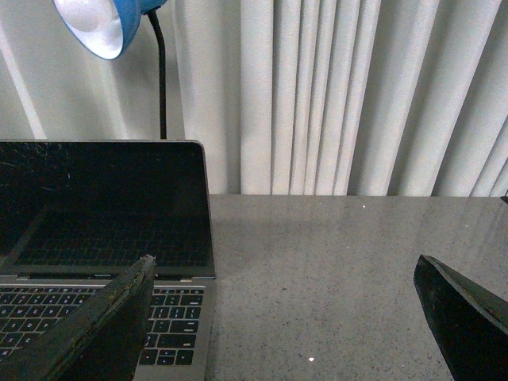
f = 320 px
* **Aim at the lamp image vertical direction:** up
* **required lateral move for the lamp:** left
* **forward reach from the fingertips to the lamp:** 0.319 meters
